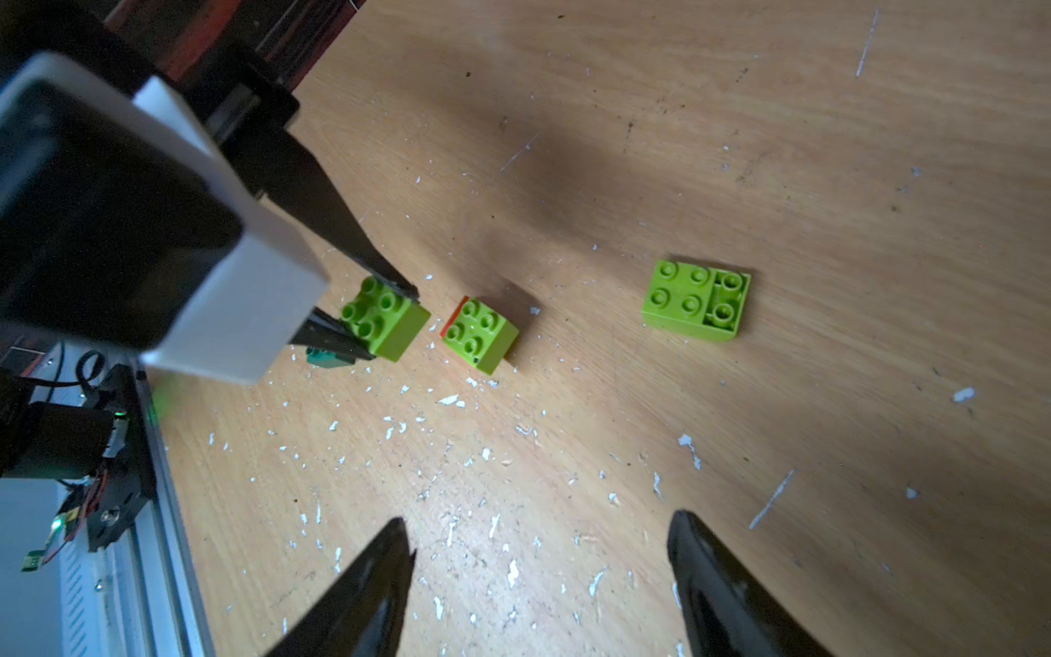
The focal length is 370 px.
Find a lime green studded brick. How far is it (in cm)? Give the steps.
Pixel: (385, 318)
Edges: (364, 344), (399, 295)
Apparent size = √((399 - 364)² + (344 - 295)²) = 60 px
Physical size ≈ 2.8 cm
Distance from the camera = focal length · physical size / apparent size = 370 · 2.8 / 60 = 17.3 cm
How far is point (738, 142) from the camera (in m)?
0.23
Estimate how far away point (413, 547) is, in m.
0.23
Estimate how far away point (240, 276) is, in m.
0.07
